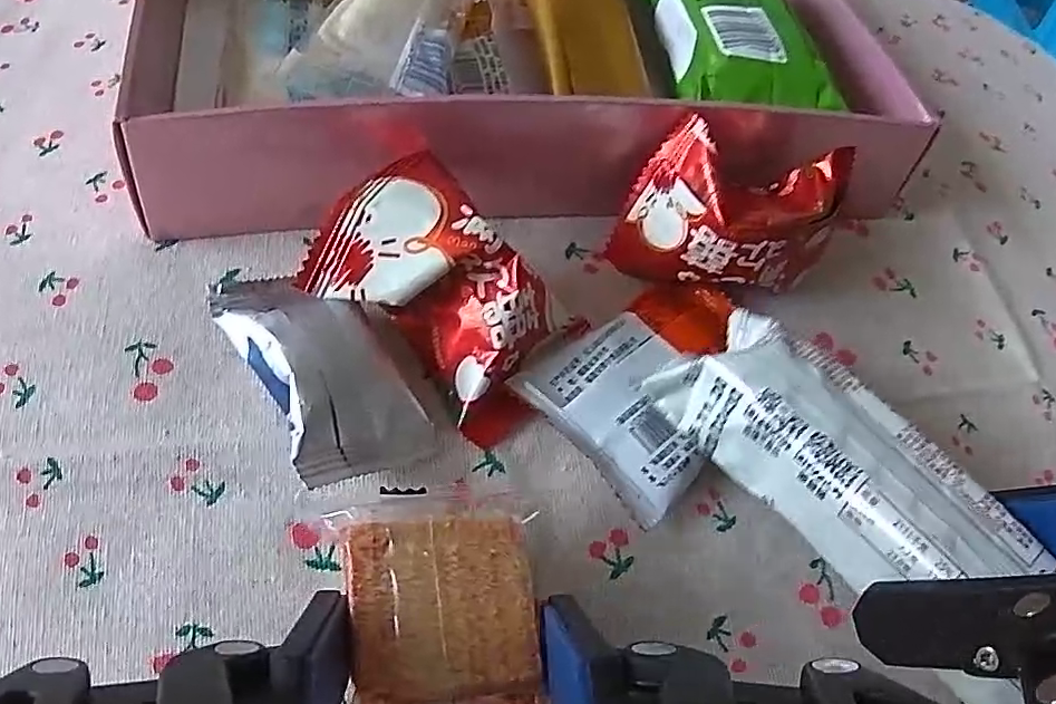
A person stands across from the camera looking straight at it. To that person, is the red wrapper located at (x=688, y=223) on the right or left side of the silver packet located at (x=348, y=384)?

left

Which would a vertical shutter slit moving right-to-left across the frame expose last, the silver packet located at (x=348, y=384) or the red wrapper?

the silver packet

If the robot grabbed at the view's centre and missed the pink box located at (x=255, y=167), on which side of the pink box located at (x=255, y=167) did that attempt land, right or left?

right

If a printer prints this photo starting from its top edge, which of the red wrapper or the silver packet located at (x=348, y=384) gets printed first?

the red wrapper

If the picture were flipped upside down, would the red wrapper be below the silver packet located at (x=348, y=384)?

yes

